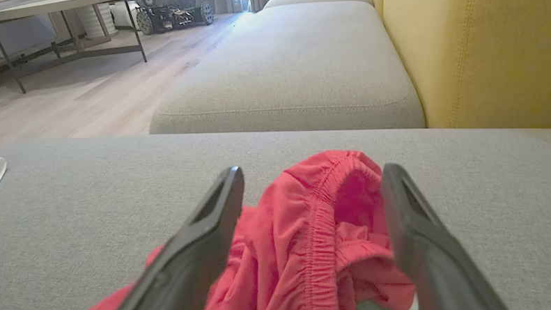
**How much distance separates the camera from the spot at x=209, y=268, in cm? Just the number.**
8.4

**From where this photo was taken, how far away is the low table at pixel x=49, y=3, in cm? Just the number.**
198.6

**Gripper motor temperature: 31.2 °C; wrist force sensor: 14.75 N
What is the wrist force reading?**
14.75 N

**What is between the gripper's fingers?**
Bunched red fabric

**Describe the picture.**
A gripper's two dark fingers are on either side of a crumpled red garment on a grey upholstered surface, with a yellow cushion or backrest, a wooden-looking floor and a table behind.

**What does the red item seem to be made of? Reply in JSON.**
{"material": "fabric"}

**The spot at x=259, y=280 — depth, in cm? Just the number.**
19.6

